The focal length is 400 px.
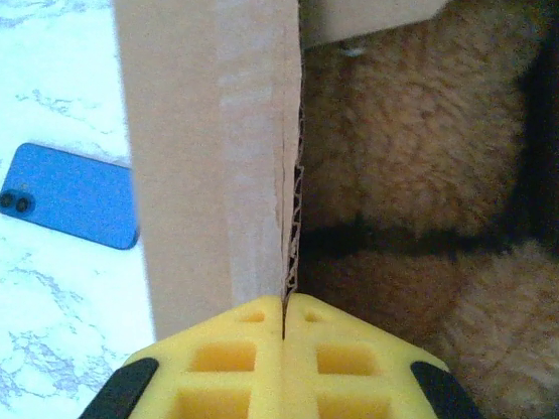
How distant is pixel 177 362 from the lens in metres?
0.07

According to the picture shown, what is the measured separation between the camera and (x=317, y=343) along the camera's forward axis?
7.1cm

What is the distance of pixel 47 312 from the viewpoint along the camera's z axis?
0.35m

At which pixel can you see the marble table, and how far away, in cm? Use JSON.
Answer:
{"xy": [19, 310], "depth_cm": 35.6}

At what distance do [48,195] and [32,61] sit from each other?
0.485ft

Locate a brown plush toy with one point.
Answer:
(411, 168)

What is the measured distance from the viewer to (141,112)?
0.387ft

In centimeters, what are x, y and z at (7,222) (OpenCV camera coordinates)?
(-25.9, 1.2, 37.2)

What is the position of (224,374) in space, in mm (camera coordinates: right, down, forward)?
(-9, 25, 62)

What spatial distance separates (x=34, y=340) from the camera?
13.75 inches

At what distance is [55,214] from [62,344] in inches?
4.56

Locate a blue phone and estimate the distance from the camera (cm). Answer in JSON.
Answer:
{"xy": [70, 196], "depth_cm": 35.8}

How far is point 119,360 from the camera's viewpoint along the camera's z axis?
0.34 metres

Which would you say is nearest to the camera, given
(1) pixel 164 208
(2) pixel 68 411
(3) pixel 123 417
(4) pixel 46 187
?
(3) pixel 123 417

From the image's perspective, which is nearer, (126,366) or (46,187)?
(126,366)

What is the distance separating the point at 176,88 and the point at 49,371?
13.23 inches

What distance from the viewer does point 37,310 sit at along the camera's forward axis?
353 mm

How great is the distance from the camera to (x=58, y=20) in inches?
15.68

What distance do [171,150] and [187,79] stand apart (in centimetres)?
2.1

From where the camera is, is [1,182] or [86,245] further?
[1,182]
